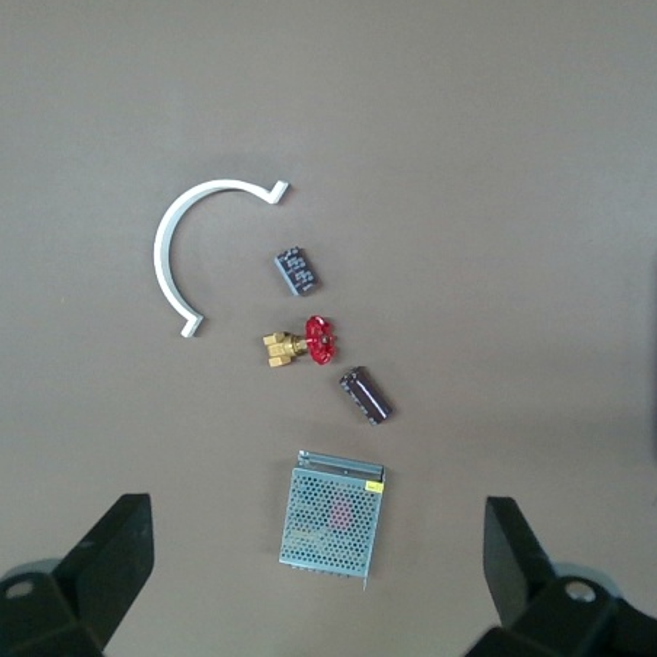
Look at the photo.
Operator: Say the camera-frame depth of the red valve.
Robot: Somewhere near 585 millimeters.
